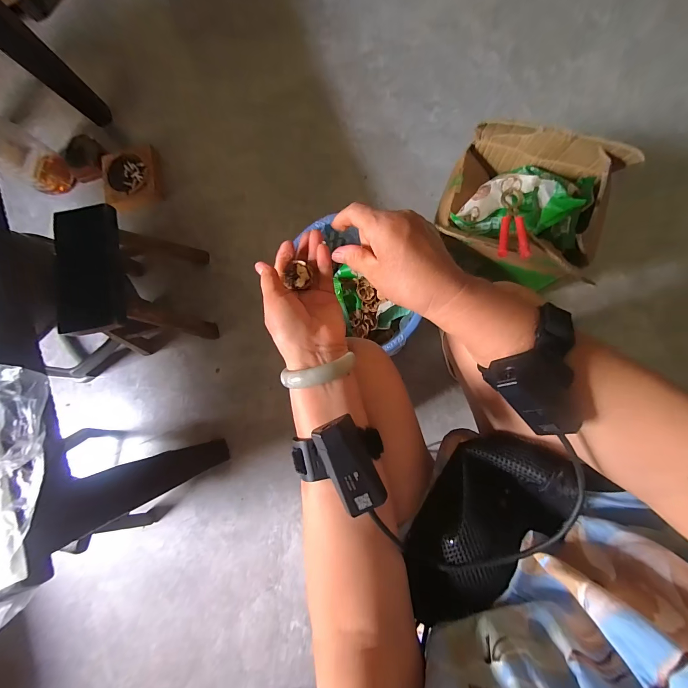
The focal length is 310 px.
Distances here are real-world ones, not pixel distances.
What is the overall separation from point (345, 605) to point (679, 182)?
1104 millimetres

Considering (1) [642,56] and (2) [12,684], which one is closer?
(1) [642,56]

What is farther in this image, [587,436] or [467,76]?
[467,76]

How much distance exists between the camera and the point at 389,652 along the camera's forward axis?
0.23 meters

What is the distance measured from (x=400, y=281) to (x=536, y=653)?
0.932ft

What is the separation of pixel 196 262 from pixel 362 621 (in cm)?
92.8

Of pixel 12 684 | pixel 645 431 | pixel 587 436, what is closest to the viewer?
pixel 645 431

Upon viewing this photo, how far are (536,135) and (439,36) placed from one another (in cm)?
67.8

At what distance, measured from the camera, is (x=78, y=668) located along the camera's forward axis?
2.824 ft

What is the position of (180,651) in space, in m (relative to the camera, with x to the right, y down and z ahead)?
(-0.432, 0.812, 0.825)

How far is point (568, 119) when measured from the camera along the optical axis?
2.740 ft

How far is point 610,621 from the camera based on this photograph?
0.20 m

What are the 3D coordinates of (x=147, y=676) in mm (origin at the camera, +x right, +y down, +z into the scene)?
(-522, 881, 828)

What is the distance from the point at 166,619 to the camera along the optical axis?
83.9cm

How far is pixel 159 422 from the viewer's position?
91.8 centimetres

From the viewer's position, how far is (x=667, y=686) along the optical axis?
16.1cm

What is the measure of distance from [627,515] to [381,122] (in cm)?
100.2

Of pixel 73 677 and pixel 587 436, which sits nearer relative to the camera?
pixel 587 436

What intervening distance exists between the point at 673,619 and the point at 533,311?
0.22m

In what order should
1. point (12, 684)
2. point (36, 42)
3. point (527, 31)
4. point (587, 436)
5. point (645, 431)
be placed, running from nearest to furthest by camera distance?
point (645, 431), point (587, 436), point (36, 42), point (527, 31), point (12, 684)

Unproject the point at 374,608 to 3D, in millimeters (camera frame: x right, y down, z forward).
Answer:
(24, 205, 242)

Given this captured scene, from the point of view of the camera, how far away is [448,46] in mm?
916

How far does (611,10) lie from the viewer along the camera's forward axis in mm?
839
